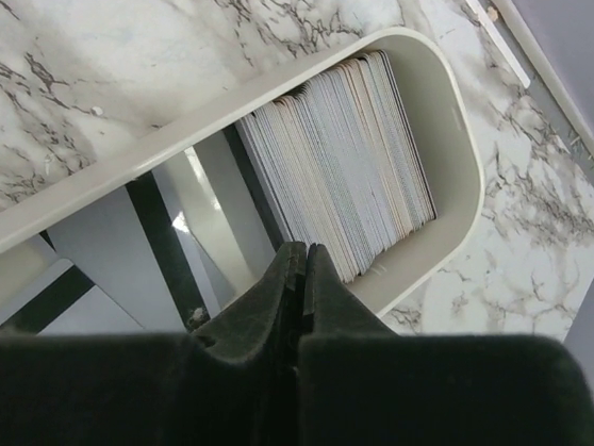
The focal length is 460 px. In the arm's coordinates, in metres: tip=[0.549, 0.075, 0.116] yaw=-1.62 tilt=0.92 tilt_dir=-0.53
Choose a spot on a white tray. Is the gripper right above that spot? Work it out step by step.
White tray: at (407, 264)
Where the gripper would land: (218, 219)
Offset right in the picture ~ 0.067 m
Offset up in the picture ~ -0.019 m
Picture right, in the arm's axes = (cos(yaw), sin(yaw)) = (cos(-1.62), sin(-1.62)) = (-0.049, -0.999)
Picture up, in the arm's axes = (-sin(yaw), cos(yaw)) = (0.999, -0.049)
Move = offset right * picture right + offset up * picture up = 0.067 * (-0.049, -0.999) + (-0.019) * (0.999, -0.049) = (-0.022, -0.066) m
Goal = tip + move = (0.549, 0.075) + (-0.022, -0.066) = (0.527, 0.009) m
Distance to move = sqrt((-0.022)**2 + (-0.066)**2) = 0.070 m
Lined up (within 0.02 m)? 0.070 >= 0.02, so no
